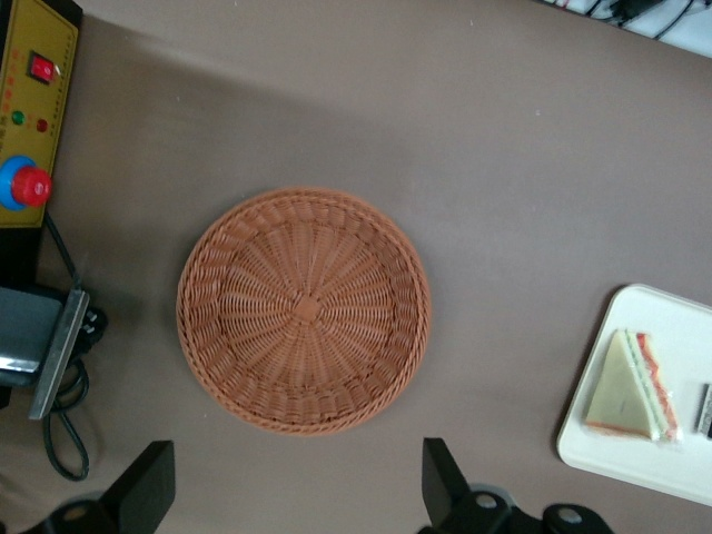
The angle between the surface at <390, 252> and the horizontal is 49°.
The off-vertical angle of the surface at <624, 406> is 10°.
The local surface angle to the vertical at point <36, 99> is 2°.
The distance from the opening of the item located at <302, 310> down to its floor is 4 centimeters.
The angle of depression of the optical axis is 84°.
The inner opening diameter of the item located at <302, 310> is 28 centimeters.
